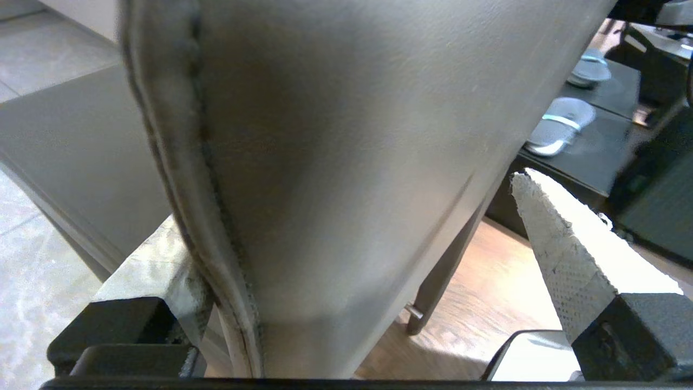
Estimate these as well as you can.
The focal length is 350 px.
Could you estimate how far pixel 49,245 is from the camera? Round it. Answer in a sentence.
It's 93 centimetres away.
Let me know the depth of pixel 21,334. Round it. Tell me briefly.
About 76 centimetres.
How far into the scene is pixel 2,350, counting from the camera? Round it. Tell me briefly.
74 centimetres from the camera.
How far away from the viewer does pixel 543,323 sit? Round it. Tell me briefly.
Close to 87 centimetres.
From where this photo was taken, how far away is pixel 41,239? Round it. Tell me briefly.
Close to 94 centimetres.
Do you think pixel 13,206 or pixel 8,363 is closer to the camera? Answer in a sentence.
The closer one is pixel 8,363.
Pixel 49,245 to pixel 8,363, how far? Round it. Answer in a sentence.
I get 32 centimetres.
